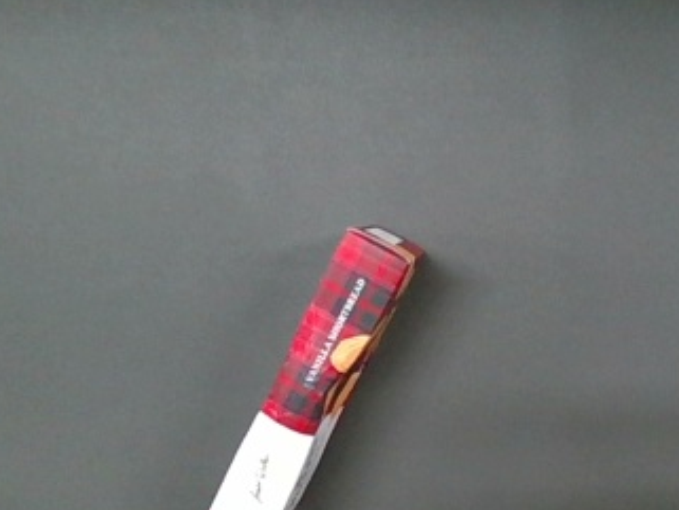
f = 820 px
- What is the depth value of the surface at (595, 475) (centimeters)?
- 54.6 cm
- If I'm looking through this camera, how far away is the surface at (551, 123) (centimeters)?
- 54.4 cm
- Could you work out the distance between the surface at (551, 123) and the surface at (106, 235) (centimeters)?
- 30.8 cm
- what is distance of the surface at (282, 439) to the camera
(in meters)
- 0.487 m
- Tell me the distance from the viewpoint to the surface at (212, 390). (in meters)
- 0.584 m
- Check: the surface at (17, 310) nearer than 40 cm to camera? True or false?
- False
